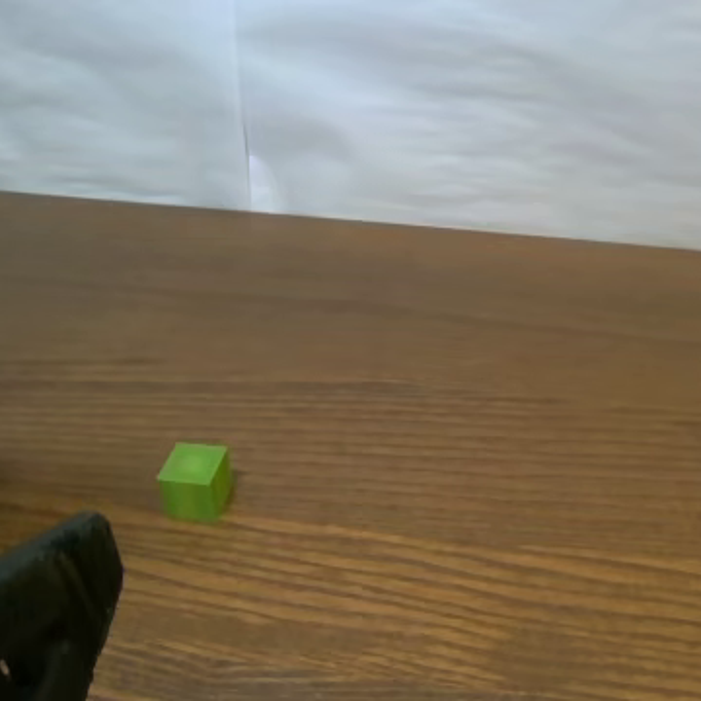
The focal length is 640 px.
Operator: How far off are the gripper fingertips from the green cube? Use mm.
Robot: 237
